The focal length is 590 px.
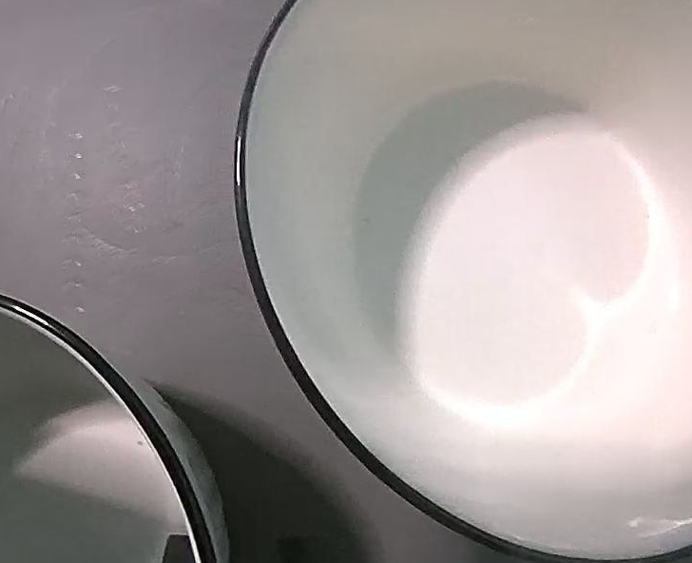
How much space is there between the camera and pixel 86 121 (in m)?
0.144

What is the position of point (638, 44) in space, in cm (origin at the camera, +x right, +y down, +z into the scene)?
(6.1, -5.1, 10.3)

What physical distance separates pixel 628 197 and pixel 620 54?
0.115 ft

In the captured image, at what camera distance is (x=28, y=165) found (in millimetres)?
143

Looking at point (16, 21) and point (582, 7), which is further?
point (16, 21)

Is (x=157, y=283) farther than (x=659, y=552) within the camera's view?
Yes

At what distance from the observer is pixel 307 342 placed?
8.1cm

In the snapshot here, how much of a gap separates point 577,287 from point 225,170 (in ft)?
0.285

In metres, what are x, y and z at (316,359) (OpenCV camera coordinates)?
(-0.004, 0.011, 0.080)

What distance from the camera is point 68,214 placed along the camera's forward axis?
0.460 feet

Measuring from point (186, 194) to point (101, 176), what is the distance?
25mm

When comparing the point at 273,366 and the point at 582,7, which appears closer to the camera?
the point at 582,7

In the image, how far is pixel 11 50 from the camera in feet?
0.490

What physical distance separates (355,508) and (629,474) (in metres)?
0.063

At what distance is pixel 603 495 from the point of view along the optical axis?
0.088 metres

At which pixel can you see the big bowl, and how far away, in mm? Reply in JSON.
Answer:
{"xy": [539, 222], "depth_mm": 131}

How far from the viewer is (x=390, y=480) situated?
2.85 inches

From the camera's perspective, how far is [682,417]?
0.332 feet
